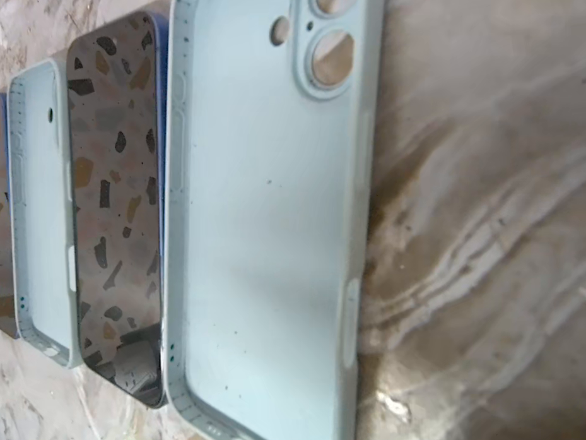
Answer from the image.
Taking the surface at 214,434 as the closer one, how much farther is the surface at 89,250?
Options: 3.6 cm | 13.3 cm | 25.5 cm | 6.9 cm
3.6 cm
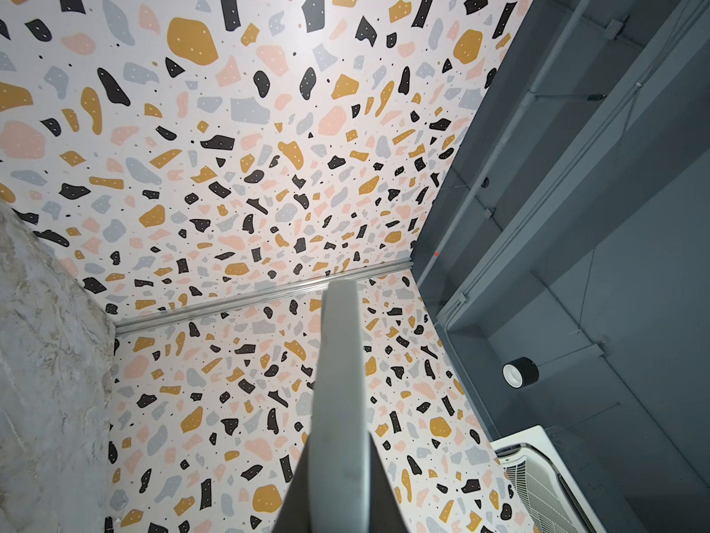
Taking the surface at 648,50 as the closer one, how much farther is the surface at 537,466?
Options: 23.0 cm | 40.4 cm | 71.1 cm
40.4 cm
